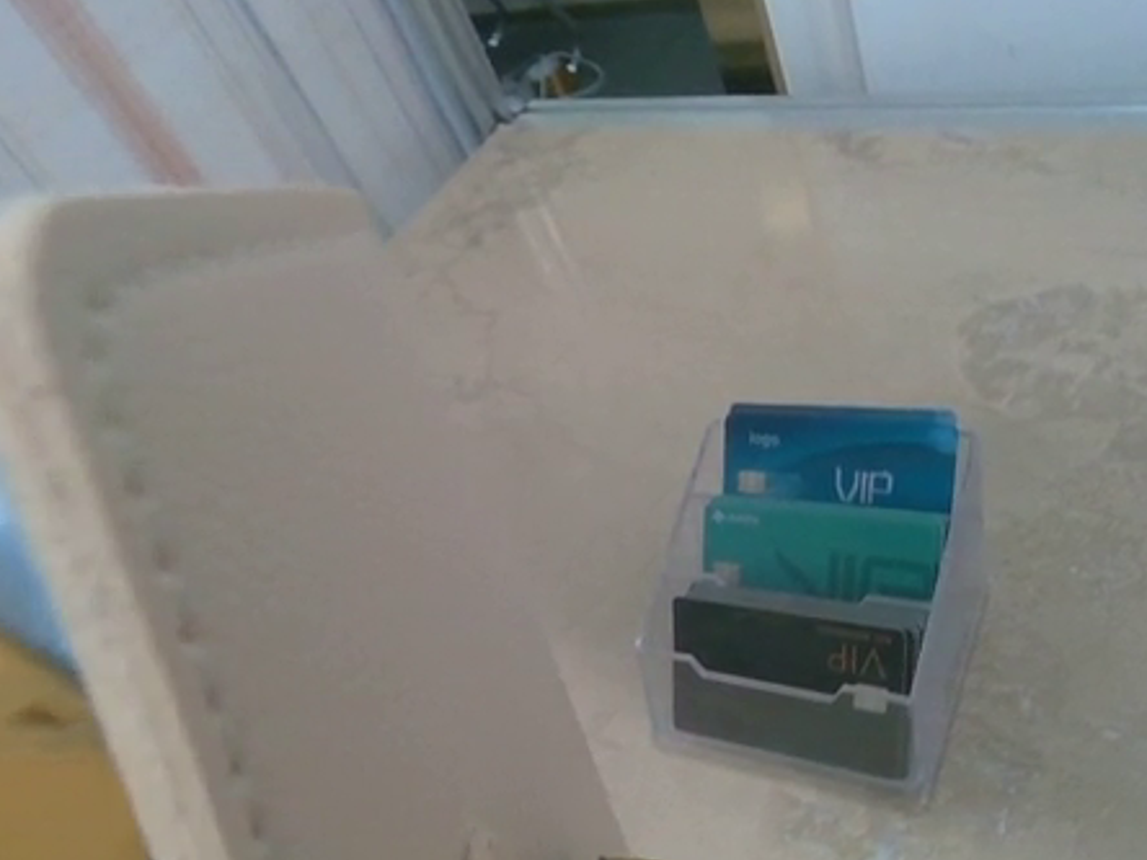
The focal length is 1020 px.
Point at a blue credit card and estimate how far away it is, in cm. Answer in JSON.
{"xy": [858, 458], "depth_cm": 37.2}
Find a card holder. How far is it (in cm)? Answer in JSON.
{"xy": [871, 732], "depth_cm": 34.3}
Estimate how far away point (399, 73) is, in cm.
81.4
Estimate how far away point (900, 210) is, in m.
0.54
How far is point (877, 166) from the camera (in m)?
0.58
